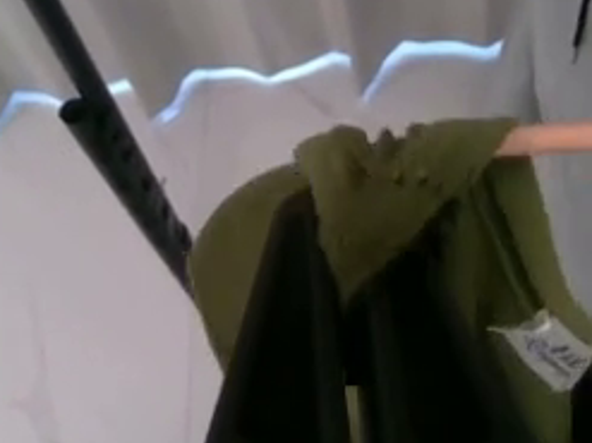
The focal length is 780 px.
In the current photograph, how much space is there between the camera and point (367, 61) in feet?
4.898

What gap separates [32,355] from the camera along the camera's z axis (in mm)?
1350

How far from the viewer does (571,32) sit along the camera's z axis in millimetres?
576

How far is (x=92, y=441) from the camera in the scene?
1.251 metres

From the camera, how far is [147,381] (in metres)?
1.290

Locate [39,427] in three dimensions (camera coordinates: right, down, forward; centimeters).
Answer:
(-42.6, 34.4, 127.7)

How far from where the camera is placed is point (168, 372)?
1295 millimetres

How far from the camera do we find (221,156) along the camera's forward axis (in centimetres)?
150.3

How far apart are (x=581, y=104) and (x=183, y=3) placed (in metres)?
0.954

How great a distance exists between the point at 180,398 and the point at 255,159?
1.548 feet

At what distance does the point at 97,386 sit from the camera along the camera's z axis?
1300mm

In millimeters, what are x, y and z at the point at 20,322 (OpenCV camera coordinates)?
(-497, 183, 1389)

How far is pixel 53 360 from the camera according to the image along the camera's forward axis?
1338mm

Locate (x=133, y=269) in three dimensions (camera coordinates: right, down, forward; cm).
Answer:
(-29.5, 8.8, 140.9)
